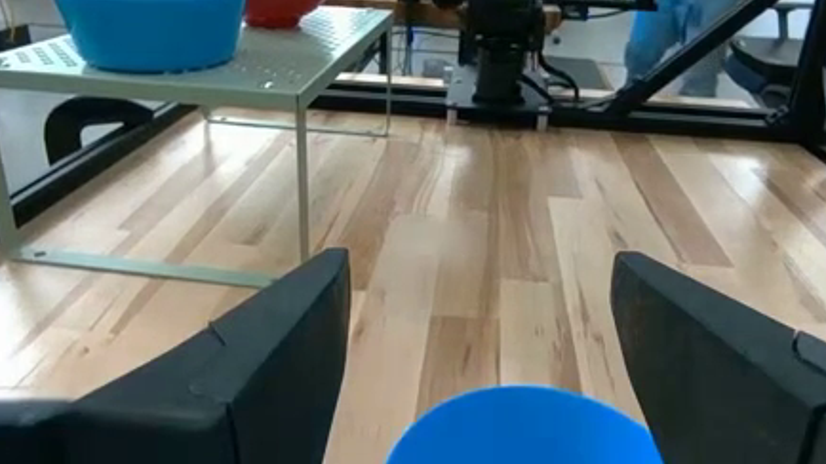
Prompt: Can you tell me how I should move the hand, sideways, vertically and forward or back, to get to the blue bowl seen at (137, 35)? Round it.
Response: Left 0.19 meters, up 0.01 meters, forward 0.27 meters.

